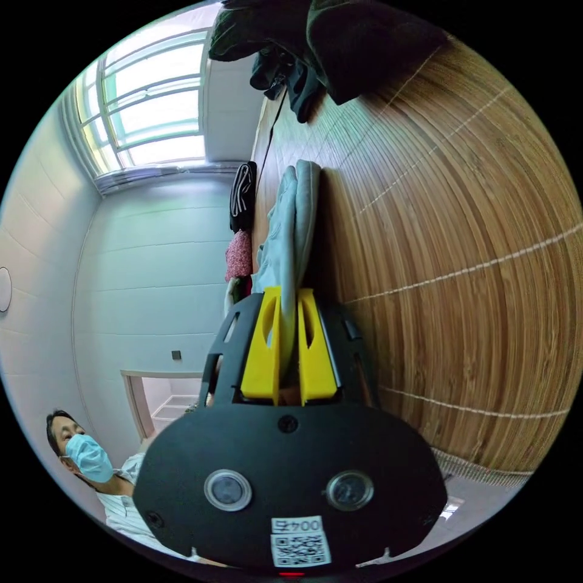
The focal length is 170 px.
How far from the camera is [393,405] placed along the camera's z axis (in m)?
0.09

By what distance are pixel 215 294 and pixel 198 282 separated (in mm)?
239

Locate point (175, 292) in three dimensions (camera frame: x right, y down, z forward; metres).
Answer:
(-1.283, -0.035, 1.600)

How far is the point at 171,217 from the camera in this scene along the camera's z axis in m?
1.71

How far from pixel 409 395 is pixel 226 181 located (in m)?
2.79

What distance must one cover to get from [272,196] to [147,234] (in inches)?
85.24

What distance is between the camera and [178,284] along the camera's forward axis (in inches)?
63.95

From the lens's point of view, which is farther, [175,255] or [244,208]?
[175,255]

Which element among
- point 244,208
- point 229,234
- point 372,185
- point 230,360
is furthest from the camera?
point 229,234

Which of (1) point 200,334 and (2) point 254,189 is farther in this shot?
(1) point 200,334

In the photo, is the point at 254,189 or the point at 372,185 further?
the point at 254,189

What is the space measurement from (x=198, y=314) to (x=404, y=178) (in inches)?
75.20

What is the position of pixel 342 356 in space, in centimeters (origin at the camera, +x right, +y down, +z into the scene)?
(2.3, 2.8, 7.2)

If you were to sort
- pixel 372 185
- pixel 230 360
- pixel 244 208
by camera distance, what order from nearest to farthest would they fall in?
1. pixel 230 360
2. pixel 372 185
3. pixel 244 208

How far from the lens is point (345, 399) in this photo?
5.6 cm

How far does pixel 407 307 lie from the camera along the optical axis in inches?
3.46

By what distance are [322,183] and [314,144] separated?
82 mm

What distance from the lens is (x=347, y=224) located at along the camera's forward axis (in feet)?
0.46

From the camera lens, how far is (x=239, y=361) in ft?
0.23

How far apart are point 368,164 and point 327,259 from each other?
0.333ft

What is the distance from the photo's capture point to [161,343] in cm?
145.0

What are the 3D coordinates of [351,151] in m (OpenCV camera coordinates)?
(0.056, -0.133, 0.117)

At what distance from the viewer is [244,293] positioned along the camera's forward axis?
99.8 centimetres
